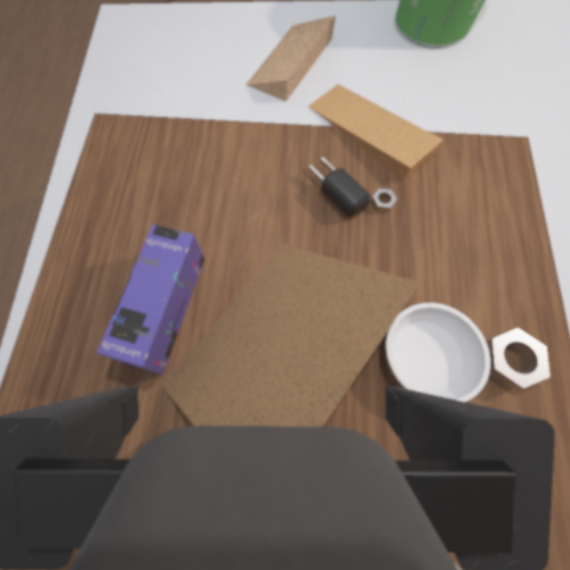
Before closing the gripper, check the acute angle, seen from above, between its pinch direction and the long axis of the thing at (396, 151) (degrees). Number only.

49

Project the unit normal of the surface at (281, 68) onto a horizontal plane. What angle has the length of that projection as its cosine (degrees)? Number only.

61

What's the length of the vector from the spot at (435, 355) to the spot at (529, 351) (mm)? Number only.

57

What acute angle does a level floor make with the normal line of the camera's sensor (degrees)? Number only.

72

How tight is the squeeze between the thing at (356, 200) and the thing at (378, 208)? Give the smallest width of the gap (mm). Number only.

5

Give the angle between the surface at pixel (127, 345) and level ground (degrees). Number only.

0

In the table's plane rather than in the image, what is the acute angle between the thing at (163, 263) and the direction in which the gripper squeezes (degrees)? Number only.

74

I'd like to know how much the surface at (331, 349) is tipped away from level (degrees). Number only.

39

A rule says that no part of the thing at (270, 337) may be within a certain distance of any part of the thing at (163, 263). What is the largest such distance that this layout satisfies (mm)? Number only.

5

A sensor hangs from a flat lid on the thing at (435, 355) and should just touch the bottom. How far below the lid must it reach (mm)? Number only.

17

